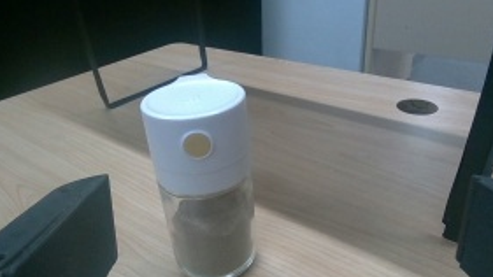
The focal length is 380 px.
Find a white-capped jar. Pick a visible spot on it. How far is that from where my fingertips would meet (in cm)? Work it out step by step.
Where the fingertips would meet: at (282, 186), depth: about 11.2 cm
White-capped jar: at (200, 190), depth: about 26.9 cm
Ahead = object depth - fingertip depth = 26.9 - 11.2 = 15.7 cm
Right of the fingertips: about -4.5 cm
Down from the fingertips: about 1.2 cm
Distance = sqrt(ahead^2 + right^2 + down^2) = sqrt(15.7^2 + (-4.5)^2 + 1.2^2) = 16.4 cm
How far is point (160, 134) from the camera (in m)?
0.250
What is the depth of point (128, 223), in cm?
40.6
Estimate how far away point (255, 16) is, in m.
1.843
